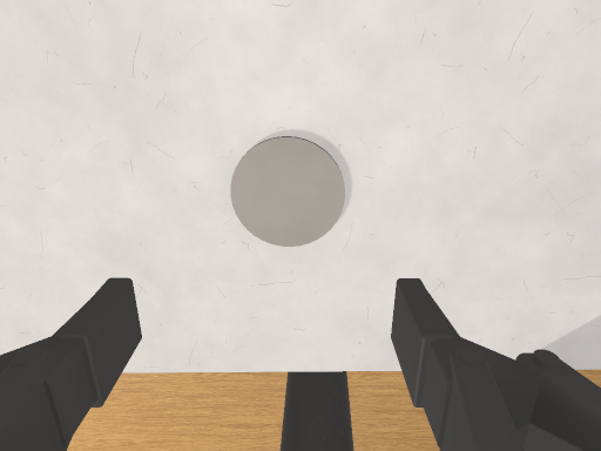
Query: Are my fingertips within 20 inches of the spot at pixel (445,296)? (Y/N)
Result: Y
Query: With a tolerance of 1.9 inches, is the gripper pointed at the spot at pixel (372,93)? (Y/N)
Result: N
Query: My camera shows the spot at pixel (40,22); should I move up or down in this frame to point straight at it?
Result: up
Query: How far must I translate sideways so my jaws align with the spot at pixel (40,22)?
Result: 6.6 inches left
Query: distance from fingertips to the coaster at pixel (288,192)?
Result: approximately 7.9 inches
